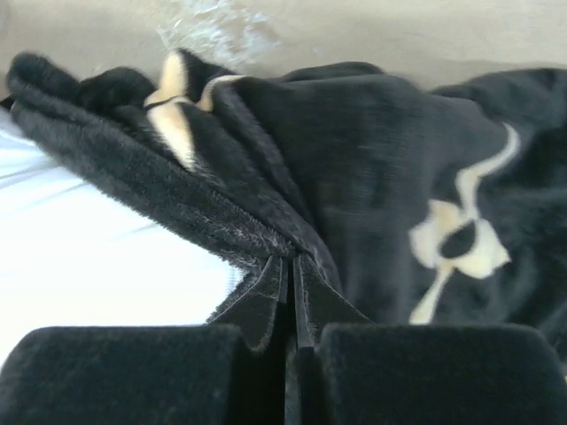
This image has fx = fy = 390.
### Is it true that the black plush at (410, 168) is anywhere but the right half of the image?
no

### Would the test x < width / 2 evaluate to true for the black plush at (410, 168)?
no

